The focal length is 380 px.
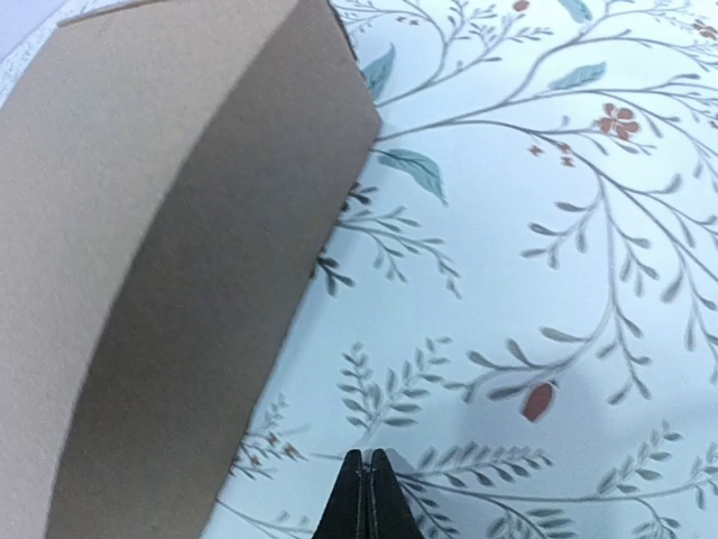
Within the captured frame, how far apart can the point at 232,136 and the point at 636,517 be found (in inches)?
5.52

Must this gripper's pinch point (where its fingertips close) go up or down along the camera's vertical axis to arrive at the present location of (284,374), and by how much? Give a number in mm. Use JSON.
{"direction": "up", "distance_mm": 21}

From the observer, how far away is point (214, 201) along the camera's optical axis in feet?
0.240

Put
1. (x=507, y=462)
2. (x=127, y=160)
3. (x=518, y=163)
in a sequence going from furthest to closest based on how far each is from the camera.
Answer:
(x=518, y=163) > (x=507, y=462) > (x=127, y=160)

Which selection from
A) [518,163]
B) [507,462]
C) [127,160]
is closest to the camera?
[127,160]

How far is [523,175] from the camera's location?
4.22 inches

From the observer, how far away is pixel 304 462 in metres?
0.101

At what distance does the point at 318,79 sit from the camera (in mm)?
87

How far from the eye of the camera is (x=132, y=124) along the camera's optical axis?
7.0 centimetres

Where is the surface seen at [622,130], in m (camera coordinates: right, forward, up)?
(0.087, 0.101, 0.046)

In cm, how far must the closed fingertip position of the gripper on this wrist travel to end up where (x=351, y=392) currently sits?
2.1

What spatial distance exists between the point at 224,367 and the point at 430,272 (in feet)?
0.202

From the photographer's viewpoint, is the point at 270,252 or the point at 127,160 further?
the point at 270,252

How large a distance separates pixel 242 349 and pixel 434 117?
95mm

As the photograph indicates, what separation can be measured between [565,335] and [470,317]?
0.090ft

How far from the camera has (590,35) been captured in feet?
0.373

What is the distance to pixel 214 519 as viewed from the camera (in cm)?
10.3

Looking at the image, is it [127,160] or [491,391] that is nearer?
[127,160]

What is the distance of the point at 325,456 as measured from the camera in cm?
10.1

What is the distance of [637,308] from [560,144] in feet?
0.183

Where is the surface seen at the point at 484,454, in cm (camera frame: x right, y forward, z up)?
(3.3, 9.0, -4.9)

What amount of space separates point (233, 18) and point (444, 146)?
7.4 cm

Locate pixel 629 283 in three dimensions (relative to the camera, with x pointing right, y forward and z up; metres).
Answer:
(0.076, 0.090, -0.005)

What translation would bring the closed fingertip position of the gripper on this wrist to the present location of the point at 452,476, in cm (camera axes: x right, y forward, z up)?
(2.3, -0.3, -0.3)

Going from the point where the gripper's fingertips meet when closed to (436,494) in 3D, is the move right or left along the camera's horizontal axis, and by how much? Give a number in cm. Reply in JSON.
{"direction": "right", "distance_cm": 1.9}

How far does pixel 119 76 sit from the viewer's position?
0.261 ft

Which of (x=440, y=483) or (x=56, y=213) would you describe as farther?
(x=440, y=483)
